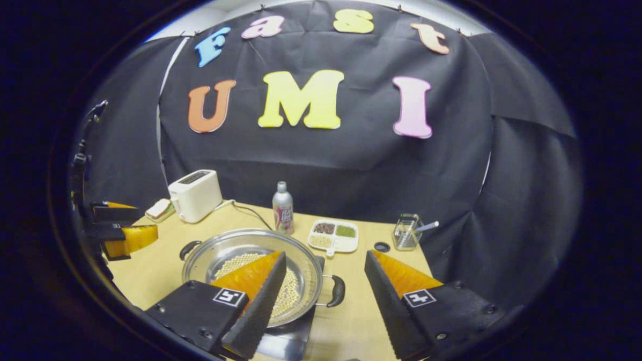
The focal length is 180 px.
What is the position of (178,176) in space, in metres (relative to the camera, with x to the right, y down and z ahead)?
(-0.917, -0.046, 0.832)

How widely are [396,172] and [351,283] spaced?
1.648 feet

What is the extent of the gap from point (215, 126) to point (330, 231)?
29.56 inches

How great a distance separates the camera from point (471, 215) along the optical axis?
0.585m

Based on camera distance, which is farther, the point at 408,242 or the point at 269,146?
the point at 269,146

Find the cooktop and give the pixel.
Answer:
(288,340)

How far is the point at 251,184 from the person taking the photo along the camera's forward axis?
2.562 feet

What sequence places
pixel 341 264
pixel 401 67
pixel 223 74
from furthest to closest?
1. pixel 223 74
2. pixel 401 67
3. pixel 341 264

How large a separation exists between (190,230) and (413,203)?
94.0 centimetres

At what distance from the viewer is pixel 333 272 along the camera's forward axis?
0.399 m

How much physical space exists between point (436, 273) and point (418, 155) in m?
0.785

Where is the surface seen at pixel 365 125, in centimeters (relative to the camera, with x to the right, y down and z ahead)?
(17.0, -24.1, 62.6)

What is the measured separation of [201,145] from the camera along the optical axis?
0.742m

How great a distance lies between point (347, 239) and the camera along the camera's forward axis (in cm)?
52.0

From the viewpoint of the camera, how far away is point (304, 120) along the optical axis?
2.167ft

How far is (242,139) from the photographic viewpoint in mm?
706

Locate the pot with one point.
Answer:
(237,248)

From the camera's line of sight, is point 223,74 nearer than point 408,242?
No

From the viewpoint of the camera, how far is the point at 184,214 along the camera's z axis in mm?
498
